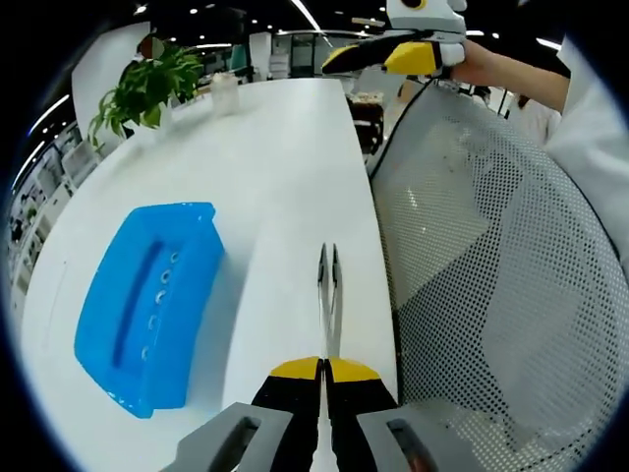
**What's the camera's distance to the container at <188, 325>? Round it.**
about 5 inches

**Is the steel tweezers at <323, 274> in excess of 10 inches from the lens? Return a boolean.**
false

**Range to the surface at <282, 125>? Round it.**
about 15 inches

